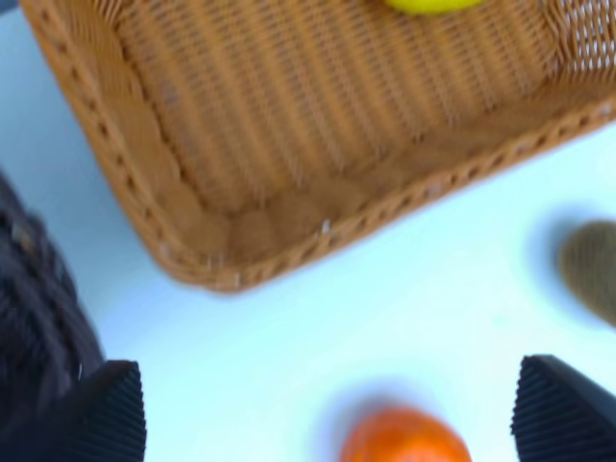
Q1. Shift the hand to face the tan basket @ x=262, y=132: how much over and up or down? Roughly is fine.
A1. left: 3 centimeters, up: 0 centimeters

Q2. Relative to the gripper, how far over to the left or right is the brown kiwi? Roughly is fine.
A2. right: 15 centimeters

Q3. Looking down the gripper's axis, how far ahead of the tips is the tan basket? Roughly is fine.
A3. 21 centimeters

Q4. Say the depth of the brown kiwi. Roughly is fine.
A4. 33 centimeters

